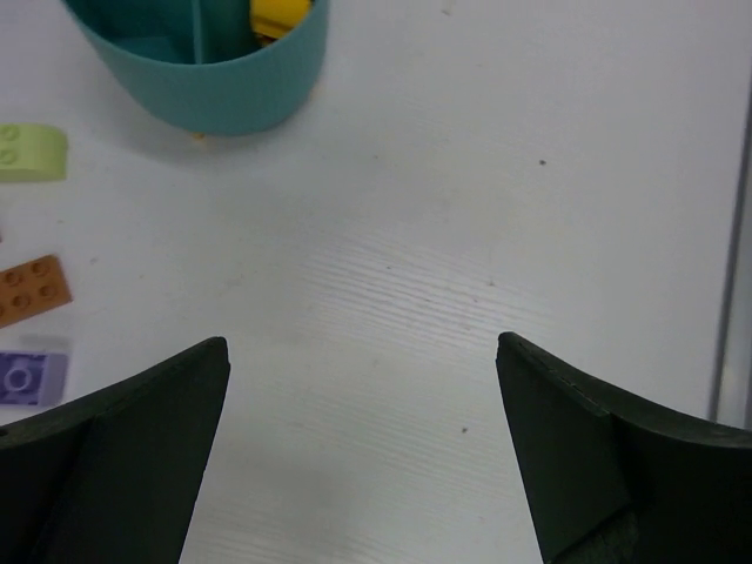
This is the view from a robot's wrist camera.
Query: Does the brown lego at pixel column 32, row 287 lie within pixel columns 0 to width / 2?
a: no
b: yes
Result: b
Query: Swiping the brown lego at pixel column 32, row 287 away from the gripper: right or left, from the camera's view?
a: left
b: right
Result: a
